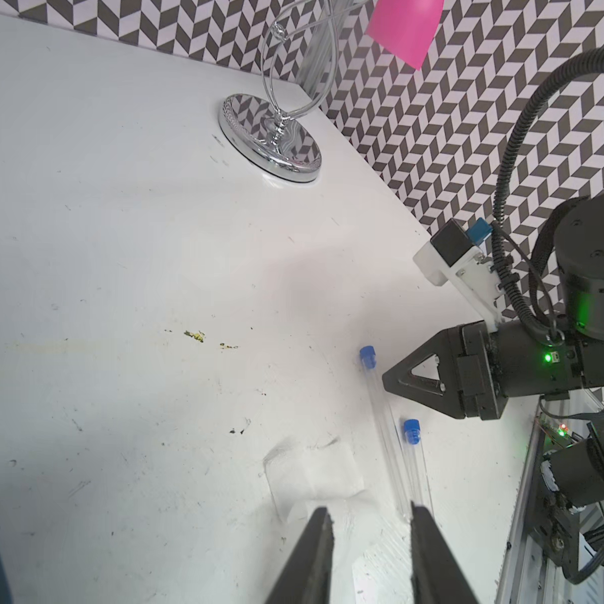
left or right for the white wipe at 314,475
Left.

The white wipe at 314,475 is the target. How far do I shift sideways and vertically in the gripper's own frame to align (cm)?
Go 3.0cm to the left and 12.9cm down.

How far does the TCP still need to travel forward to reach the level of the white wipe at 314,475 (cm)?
12.0cm along the approach axis.

